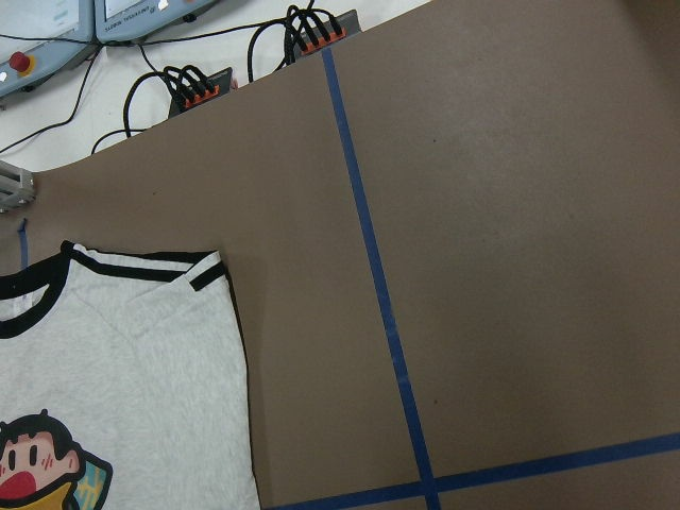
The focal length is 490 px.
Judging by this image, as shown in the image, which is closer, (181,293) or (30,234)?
(181,293)

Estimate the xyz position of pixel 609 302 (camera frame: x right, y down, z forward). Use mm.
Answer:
(191, 35, 349)

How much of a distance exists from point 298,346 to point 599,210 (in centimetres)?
26.2

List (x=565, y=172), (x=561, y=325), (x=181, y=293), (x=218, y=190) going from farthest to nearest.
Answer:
(x=218, y=190) > (x=181, y=293) > (x=565, y=172) > (x=561, y=325)

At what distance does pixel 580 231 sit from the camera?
0.367 m

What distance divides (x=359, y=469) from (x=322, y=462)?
1.23 inches

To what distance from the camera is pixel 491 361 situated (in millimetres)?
367

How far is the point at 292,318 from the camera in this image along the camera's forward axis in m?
0.431

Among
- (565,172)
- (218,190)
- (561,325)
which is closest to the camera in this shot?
(561,325)

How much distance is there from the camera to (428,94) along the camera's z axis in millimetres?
436

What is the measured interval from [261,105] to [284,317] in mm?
217

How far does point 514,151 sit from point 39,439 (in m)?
0.529

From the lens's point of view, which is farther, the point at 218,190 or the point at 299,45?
the point at 299,45

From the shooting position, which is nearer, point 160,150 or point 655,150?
point 655,150

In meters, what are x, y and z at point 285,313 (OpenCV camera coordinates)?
(-0.050, 0.054, 0.434)

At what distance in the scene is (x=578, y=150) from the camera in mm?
381

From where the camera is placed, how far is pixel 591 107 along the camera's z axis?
385mm

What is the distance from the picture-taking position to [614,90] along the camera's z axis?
382 millimetres

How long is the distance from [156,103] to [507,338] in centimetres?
56.8

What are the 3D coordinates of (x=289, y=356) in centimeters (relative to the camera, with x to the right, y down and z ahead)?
(-4.5, 8.9, 42.3)

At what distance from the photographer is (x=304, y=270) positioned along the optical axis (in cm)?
43.8

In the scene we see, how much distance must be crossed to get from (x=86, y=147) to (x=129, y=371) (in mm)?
402

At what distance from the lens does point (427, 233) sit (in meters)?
0.407
